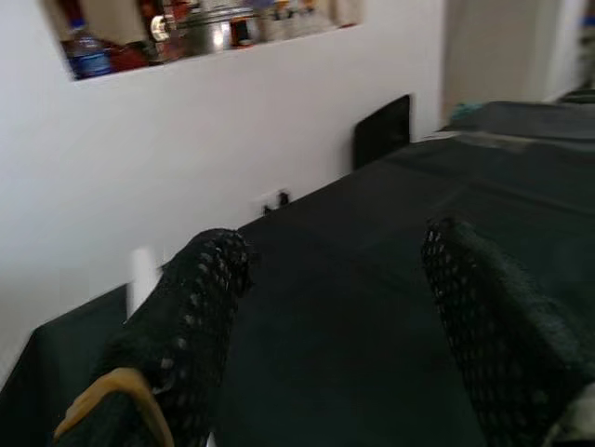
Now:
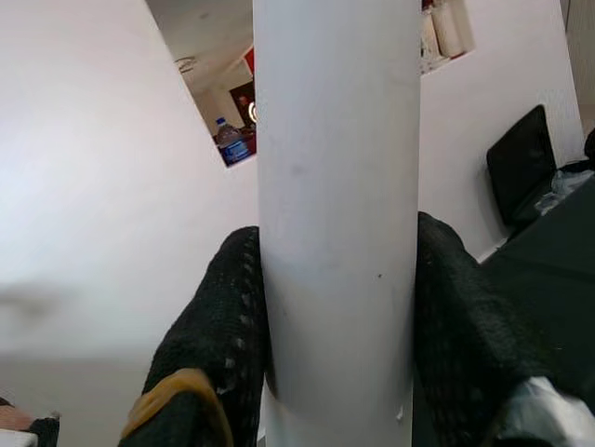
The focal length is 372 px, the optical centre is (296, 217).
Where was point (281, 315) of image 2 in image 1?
moved
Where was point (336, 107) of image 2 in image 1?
out of view
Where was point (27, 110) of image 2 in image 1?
out of view
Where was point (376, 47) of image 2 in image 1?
out of view
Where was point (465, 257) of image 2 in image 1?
on the gripper
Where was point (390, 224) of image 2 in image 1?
moved
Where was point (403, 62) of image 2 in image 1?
moved
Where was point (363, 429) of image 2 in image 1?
out of view
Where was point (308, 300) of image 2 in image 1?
out of view
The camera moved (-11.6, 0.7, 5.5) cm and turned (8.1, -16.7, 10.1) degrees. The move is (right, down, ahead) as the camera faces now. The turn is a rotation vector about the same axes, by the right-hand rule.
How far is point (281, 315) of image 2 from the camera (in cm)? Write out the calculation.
In image 1: it moved, so can't triangulate
Estimated depth ≈ 7.4 cm
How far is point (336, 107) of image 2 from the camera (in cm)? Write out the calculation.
In image 1: out of view, so can't triangulate
Estimated depth ≈ 6.4 cm
